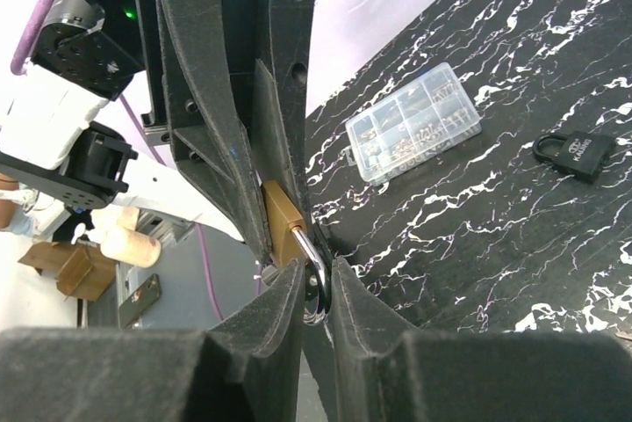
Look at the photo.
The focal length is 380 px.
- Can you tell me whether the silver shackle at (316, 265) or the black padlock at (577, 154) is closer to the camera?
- That would be the silver shackle.
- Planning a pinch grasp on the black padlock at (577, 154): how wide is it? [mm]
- Close to 56 millimetres.
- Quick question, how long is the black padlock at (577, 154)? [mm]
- It's 87 millimetres long.
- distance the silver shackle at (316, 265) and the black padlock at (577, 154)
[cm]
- Best guess: 46.6 centimetres.
